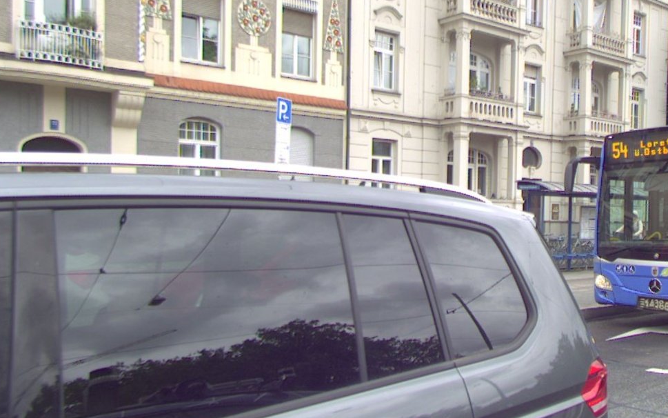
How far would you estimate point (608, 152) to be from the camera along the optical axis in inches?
409

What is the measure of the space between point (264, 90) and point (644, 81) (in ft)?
71.3

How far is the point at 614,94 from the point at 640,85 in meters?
2.70

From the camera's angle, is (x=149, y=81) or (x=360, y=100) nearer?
(x=149, y=81)

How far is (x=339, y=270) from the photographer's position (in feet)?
10.5

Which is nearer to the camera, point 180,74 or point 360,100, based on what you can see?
point 180,74

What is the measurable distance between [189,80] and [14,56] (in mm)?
4608

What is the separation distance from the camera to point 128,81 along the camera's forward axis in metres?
19.0

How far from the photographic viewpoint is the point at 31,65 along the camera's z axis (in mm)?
17589

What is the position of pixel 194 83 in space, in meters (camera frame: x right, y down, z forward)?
(-4.00, -3.54, 20.78)

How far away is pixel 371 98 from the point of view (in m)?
24.5

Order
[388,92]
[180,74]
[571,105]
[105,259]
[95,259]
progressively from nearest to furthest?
[105,259] < [95,259] < [180,74] < [388,92] < [571,105]

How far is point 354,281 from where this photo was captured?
10.8 feet

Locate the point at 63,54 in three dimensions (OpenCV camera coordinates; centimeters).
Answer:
(-655, -364, 1793)

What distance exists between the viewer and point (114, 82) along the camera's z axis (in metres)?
18.9

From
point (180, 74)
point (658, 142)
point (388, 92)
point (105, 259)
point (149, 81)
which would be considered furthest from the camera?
point (388, 92)

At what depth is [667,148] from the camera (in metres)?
9.51

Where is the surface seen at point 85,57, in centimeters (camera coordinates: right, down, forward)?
(-615, -364, 1817)

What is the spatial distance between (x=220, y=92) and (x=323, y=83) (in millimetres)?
3727

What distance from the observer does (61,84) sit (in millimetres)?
18986

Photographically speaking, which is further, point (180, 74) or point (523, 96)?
point (523, 96)

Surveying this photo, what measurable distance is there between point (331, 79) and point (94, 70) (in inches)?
310

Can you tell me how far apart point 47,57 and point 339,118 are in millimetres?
9271
